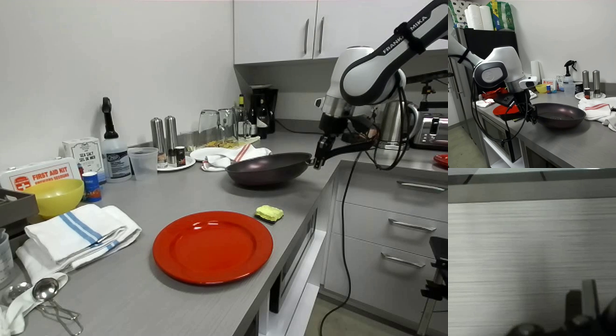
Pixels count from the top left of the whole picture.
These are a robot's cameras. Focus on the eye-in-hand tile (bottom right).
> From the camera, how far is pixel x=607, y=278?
261 millimetres.
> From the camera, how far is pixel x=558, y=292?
273 millimetres.
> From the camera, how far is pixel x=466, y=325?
302 millimetres.
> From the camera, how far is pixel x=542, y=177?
504 millimetres.
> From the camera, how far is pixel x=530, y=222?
247 millimetres.
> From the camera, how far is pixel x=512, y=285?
275 millimetres.
